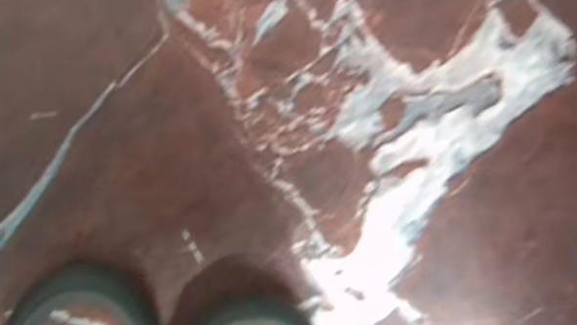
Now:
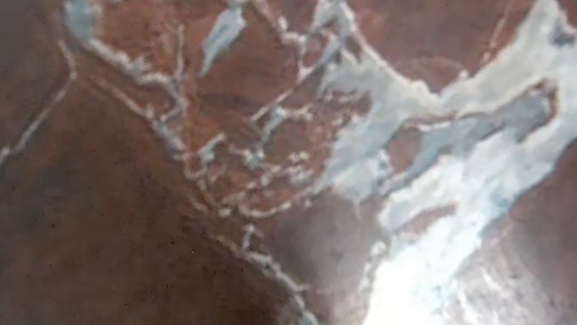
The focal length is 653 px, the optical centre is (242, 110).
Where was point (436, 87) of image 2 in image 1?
[416, 70]
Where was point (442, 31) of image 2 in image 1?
[422, 30]
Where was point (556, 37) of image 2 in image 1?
[500, 42]
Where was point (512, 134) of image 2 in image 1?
[469, 110]
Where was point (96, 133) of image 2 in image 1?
[176, 79]
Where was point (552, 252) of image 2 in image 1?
[498, 204]
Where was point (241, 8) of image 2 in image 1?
[284, 0]
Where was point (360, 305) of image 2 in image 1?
[355, 230]
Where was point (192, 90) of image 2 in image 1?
[246, 55]
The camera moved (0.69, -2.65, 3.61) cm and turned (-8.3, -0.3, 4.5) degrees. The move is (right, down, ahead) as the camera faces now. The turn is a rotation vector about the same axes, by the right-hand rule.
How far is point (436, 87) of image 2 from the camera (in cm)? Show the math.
Match in image 1: (416, 70)
Lens distortion: small
Without the rotation = (416, 70) rotated by (8.3, 0.3, -4.5) degrees = (416, -41)
Disparity in y = -41 - 87 = -128 px
Pixels from centre = -41 - 110 = -151 px
Depth = (focal length * move down - pixels from centre * move ahead) / disparity = (653 * (-2.65) - (-151) * 3.61) / (-128) = (-1730.45 - (-545.11)) / (-128) = -1185.34 / (-128) = 9.3 cm
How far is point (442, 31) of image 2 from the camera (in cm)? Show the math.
Match in image 1: (422, 30)
Lens distortion: small
Without the rotation = (422, 30) rotated by (8.3, 0.3, -4.5) degrees = (420, -83)
Disparity in y = -83 - 31 = -114 px
Pixels from centre = -83 - 110 = -193 px
Depth = (focal length * move down - pixels from centre * move ahead) / disparity = (653 * (-2.65) - (-193) * 3.61) / (-114) = (-1730.45 - (-696.73)) / (-114) = -1033.72 / (-114) = 9.1 cm
